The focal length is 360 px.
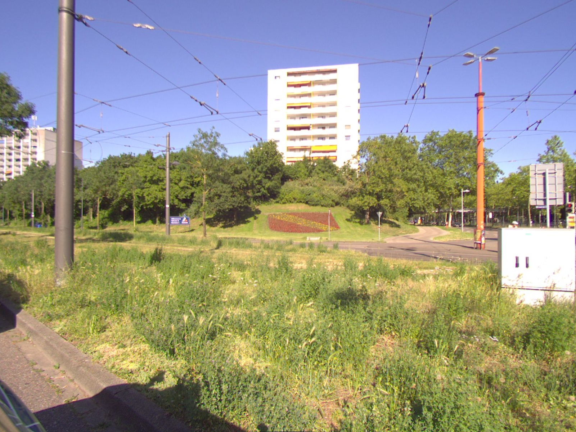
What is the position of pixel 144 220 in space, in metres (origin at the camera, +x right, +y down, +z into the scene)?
(-24.19, 0.79, 60.54)

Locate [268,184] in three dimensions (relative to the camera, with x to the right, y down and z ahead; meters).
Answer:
(-2.87, -4.51, 52.75)

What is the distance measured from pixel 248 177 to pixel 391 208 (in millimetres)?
19739

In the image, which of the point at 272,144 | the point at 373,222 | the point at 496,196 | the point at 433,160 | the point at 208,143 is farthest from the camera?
the point at 496,196

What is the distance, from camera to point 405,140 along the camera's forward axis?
2914 inches

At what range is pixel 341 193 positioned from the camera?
53509 mm

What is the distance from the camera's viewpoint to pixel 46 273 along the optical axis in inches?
318

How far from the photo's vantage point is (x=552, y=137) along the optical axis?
54.3 meters

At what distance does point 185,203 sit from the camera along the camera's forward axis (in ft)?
205

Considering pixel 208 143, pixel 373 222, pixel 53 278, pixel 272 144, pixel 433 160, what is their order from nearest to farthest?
pixel 53 278 → pixel 208 143 → pixel 373 222 → pixel 272 144 → pixel 433 160

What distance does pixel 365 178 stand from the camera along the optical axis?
145 ft

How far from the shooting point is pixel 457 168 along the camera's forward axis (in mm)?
69699

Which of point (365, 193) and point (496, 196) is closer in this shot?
point (365, 193)

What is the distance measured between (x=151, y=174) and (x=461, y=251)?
43345 millimetres

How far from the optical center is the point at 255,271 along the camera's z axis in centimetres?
879

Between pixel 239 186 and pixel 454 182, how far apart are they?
4402 cm

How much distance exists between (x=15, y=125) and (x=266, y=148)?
38.6 meters

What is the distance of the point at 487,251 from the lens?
2214 centimetres

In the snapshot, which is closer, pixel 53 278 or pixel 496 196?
pixel 53 278

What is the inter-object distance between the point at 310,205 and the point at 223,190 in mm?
14979

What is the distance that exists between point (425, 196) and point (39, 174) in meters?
64.7

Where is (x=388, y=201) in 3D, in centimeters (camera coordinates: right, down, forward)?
(1307, -186, 4646)

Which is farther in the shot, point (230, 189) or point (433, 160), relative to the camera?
point (433, 160)
